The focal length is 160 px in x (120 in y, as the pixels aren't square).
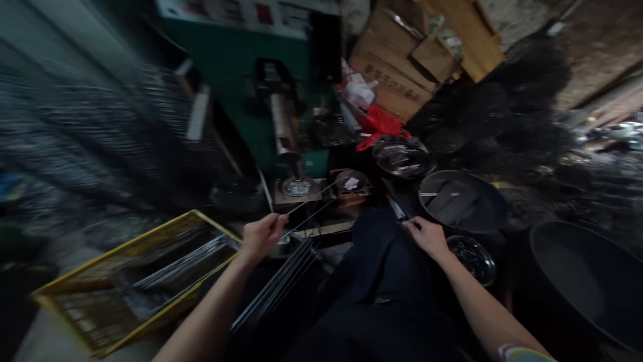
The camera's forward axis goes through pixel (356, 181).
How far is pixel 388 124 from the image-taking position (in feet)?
2.969

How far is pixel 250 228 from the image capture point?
305 mm

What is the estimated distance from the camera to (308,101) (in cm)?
51.8

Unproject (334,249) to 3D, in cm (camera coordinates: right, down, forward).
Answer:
(-13.0, 53.5, 93.0)

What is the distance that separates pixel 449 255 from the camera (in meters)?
0.341

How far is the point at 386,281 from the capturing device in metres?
0.399

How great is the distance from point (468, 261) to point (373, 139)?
86.1cm

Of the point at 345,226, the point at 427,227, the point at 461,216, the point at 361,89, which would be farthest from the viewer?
the point at 345,226

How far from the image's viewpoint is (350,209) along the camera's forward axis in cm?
106.7

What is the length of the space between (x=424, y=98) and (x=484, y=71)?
0.410 meters

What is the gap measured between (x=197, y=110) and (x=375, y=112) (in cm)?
76.6

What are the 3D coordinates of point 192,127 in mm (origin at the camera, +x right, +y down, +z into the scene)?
(-377, -162, 362)

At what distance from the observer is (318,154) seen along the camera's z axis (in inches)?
33.10

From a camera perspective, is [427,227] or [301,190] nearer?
[427,227]

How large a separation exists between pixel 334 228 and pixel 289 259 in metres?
0.492

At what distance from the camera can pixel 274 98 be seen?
41.8cm

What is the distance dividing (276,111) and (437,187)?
80.6 centimetres

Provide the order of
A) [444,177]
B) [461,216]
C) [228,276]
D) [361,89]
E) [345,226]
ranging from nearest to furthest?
1. [228,276]
2. [361,89]
3. [461,216]
4. [444,177]
5. [345,226]

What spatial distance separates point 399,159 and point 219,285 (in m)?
0.909

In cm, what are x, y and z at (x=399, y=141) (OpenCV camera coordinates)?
(30.0, -36.2, 109.1)

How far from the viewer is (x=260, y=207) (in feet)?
3.203

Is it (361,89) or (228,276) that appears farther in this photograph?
(361,89)

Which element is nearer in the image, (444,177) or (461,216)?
(461,216)
